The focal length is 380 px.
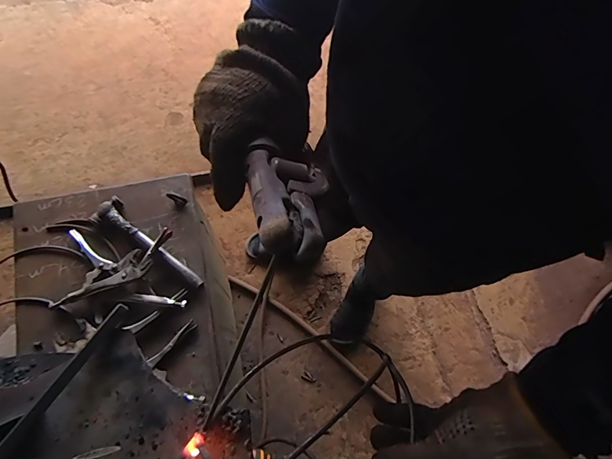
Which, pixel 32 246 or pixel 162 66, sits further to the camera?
pixel 162 66

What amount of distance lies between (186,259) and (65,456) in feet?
1.306

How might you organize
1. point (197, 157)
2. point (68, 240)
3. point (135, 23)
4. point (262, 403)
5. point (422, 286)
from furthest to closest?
point (135, 23) > point (197, 157) > point (262, 403) > point (68, 240) > point (422, 286)

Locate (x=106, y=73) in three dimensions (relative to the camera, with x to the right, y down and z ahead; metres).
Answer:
(-0.848, -0.662, 1.599)

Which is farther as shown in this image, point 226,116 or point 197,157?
point 197,157

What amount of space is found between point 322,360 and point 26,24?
2042 millimetres

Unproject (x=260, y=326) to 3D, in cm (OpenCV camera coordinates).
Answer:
(-14.0, 30.1, 116.7)

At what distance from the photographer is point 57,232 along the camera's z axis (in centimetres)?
69.4

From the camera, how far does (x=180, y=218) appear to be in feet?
2.329

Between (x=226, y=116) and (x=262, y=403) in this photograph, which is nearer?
(x=226, y=116)

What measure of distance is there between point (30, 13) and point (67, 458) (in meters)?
2.269

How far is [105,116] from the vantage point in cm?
147.2

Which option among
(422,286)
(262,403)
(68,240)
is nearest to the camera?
(422,286)

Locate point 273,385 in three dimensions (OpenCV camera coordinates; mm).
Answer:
(-97, 463, 1118)

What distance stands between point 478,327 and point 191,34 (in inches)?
68.42

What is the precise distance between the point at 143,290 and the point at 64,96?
1329 millimetres

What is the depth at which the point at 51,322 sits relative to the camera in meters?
0.647

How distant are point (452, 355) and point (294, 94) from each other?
1089 millimetres

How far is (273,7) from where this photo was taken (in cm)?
33.0

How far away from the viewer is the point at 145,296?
64.3 centimetres

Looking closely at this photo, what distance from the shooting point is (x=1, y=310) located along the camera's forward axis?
117.2cm

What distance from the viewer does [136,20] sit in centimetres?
181.0

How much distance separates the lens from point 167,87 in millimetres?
1540
